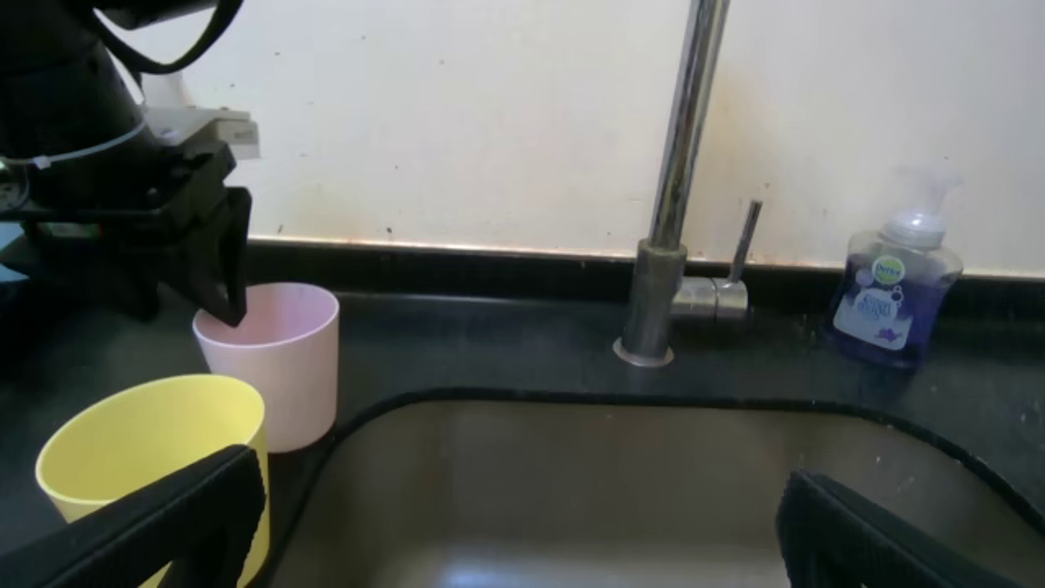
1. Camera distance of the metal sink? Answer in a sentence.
Relative to the camera, the metal sink sits at a depth of 0.425 metres.
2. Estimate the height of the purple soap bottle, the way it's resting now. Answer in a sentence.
The purple soap bottle rises 0.121 metres from the countertop.
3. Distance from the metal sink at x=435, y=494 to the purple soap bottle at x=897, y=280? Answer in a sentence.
The direct distance between the purple soap bottle at x=897, y=280 and the metal sink at x=435, y=494 works out to 0.406 metres.
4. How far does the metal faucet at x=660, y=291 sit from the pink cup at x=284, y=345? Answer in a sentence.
The metal faucet at x=660, y=291 lies at a distance from the pink cup at x=284, y=345 of about 0.262 metres.
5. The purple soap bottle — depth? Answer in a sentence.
The distance between the camera and the purple soap bottle comes out to 0.423 metres.
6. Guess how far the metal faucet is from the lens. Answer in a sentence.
From the viewpoint of this photo, the metal faucet is 0.404 metres away.
